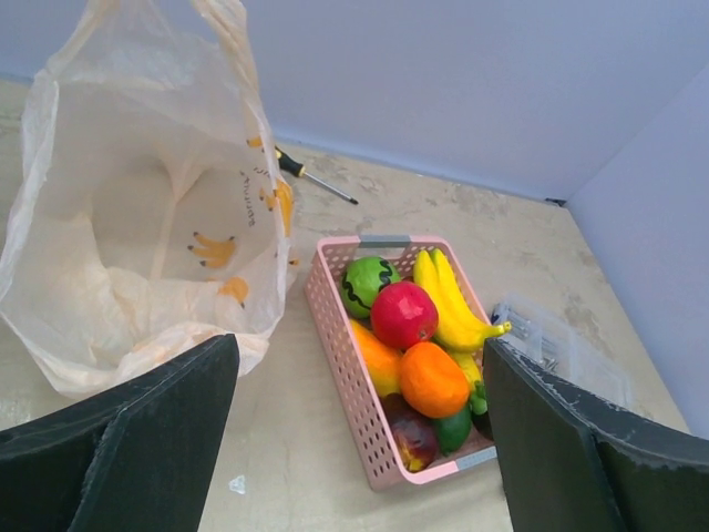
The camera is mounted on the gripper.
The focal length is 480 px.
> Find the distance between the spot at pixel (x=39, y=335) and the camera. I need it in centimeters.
37 centimeters
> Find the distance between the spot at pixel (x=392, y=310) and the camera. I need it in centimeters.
53 centimeters
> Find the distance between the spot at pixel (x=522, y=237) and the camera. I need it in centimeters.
92 centimeters
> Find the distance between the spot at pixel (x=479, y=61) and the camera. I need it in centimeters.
76 centimeters
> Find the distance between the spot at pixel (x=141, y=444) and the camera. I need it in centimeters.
9 centimeters
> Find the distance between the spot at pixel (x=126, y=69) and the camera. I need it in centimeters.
41 centimeters
